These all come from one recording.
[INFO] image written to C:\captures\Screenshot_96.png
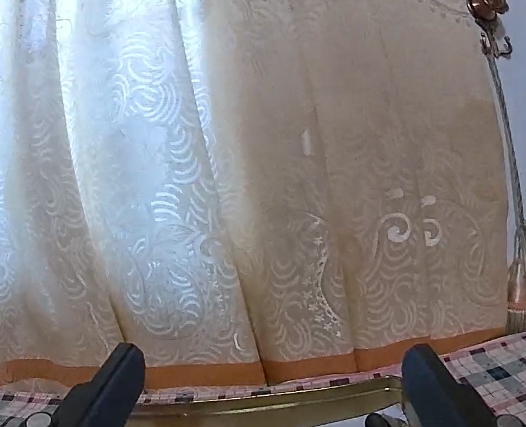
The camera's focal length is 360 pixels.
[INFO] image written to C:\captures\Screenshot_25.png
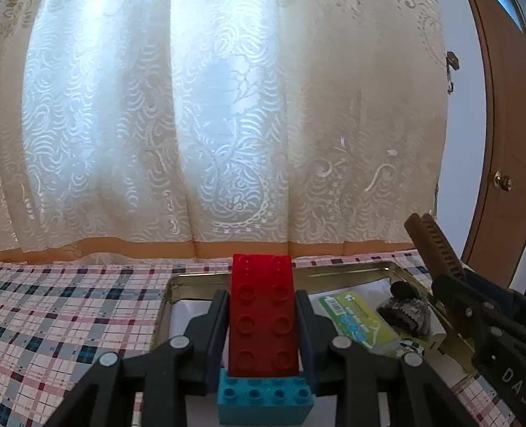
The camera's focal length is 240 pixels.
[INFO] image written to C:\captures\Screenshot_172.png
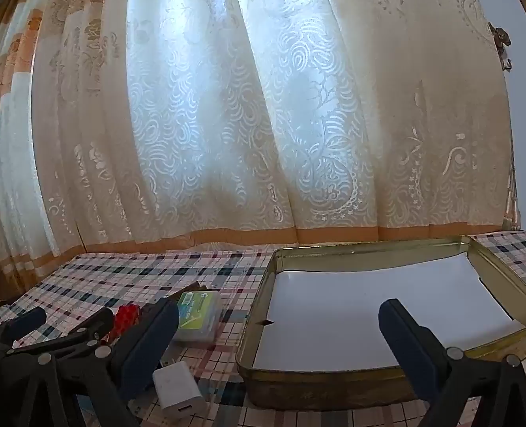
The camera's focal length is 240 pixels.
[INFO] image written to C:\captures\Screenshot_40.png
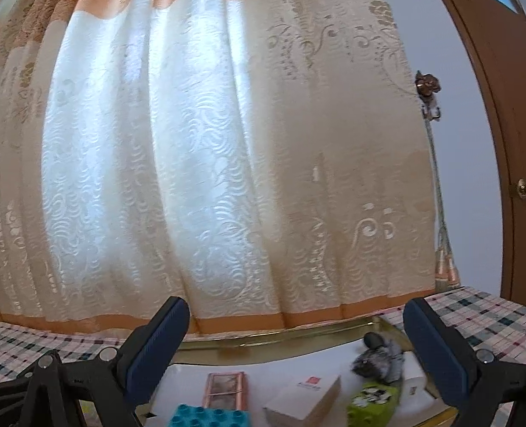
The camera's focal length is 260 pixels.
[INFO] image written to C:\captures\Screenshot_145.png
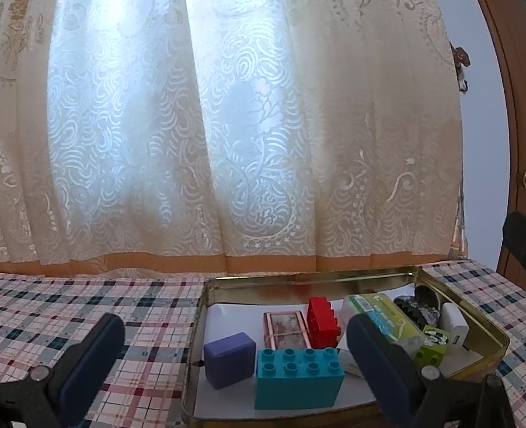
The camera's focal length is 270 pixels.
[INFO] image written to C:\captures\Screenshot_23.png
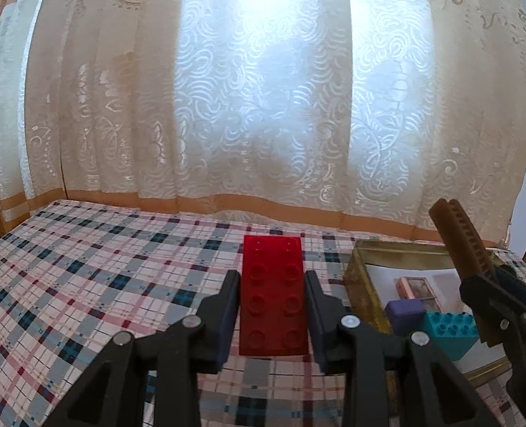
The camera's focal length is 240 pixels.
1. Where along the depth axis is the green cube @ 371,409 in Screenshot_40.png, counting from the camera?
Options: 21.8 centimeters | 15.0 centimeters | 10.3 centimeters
15.0 centimeters
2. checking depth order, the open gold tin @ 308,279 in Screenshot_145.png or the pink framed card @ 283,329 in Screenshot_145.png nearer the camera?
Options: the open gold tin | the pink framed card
the pink framed card
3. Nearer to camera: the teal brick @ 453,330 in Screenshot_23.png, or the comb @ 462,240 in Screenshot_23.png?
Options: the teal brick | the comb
the comb
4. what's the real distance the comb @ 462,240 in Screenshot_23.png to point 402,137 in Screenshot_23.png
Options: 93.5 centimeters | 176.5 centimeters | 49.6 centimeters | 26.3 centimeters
26.3 centimeters
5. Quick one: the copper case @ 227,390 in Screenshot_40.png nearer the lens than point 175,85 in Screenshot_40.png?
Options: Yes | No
Yes
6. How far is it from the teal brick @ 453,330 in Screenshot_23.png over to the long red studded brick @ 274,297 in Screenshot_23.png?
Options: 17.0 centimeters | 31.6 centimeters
17.0 centimeters
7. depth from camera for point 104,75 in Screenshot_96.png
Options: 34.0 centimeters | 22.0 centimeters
34.0 centimeters
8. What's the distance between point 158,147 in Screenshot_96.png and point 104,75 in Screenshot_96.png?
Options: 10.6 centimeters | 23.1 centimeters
10.6 centimeters
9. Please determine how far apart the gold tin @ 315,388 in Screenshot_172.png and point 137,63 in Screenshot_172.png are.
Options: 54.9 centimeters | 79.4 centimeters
54.9 centimeters
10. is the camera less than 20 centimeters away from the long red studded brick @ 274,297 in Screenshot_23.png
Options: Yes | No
Yes
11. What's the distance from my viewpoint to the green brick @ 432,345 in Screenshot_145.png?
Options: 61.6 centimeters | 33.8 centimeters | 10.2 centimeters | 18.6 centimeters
18.6 centimeters
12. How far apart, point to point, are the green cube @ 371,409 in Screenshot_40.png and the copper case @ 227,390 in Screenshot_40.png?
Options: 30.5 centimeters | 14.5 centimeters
14.5 centimeters
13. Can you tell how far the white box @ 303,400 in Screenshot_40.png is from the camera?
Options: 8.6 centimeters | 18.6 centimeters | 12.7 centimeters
18.6 centimeters
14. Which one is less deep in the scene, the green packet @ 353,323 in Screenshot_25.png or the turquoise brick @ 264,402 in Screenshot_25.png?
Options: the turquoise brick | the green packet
the turquoise brick
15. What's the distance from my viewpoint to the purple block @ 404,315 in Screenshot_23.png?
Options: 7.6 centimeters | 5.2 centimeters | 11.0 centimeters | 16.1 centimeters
16.1 centimeters
